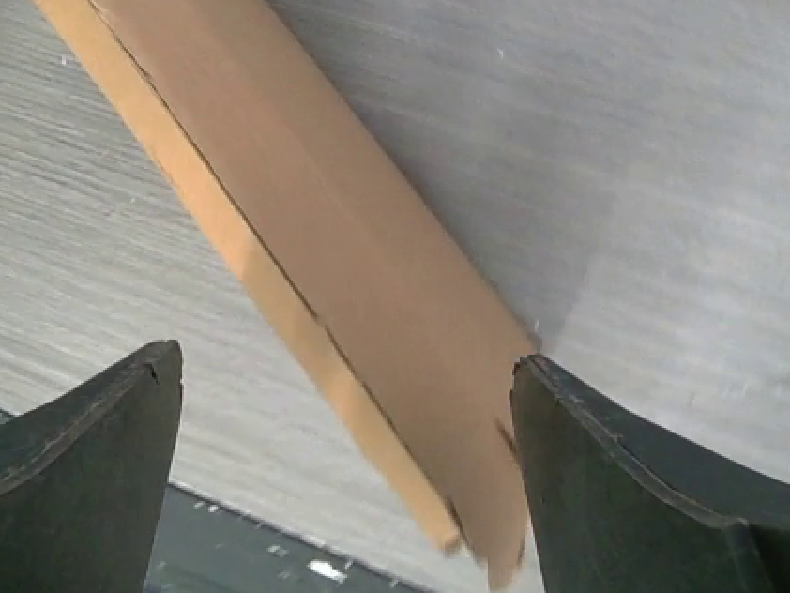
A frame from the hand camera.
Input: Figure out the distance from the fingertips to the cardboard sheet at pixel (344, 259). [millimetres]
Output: 30
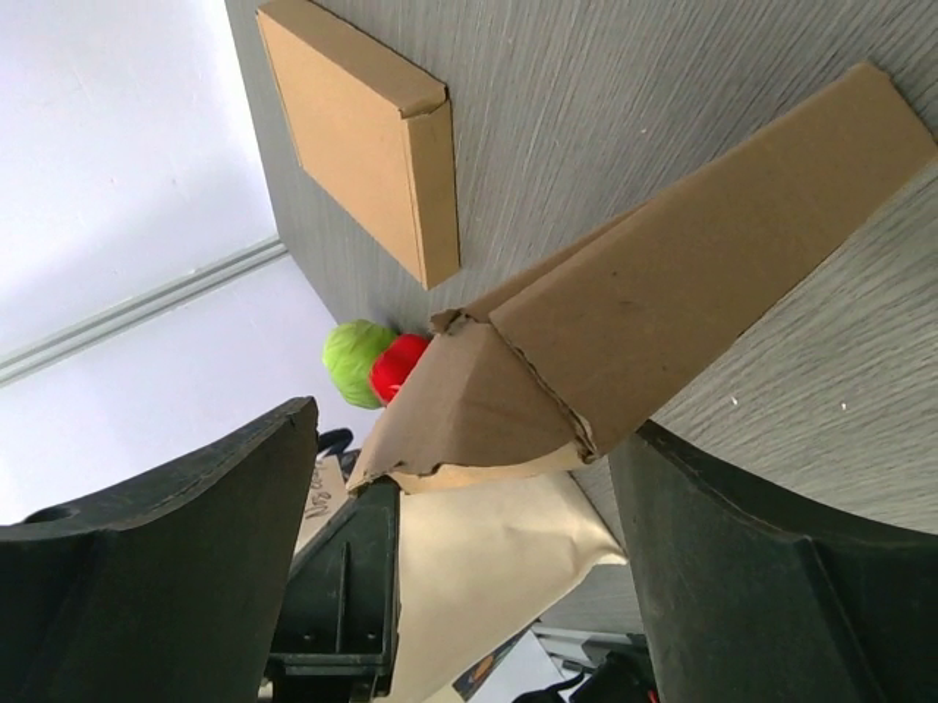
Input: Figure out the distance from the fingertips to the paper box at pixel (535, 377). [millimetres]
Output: 40
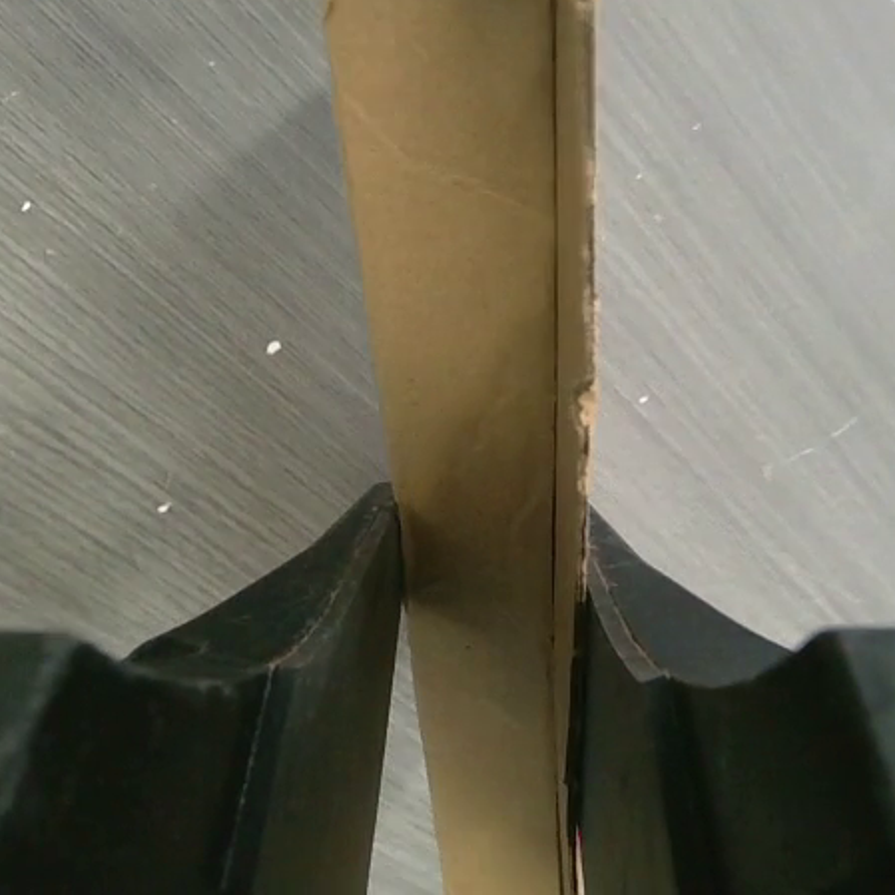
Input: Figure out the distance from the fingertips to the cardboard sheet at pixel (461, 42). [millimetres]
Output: 82
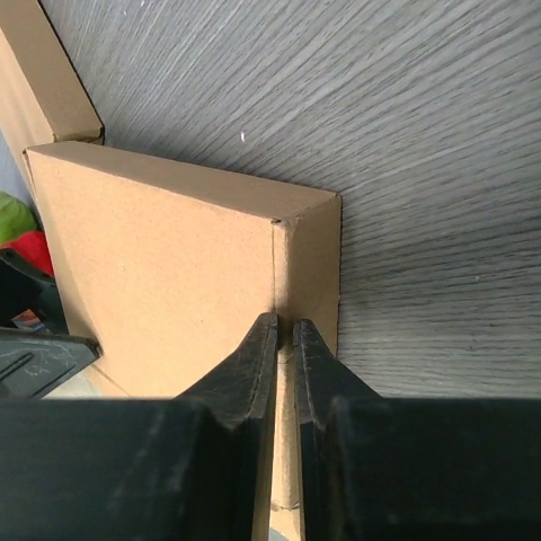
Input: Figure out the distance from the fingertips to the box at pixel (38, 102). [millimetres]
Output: 241
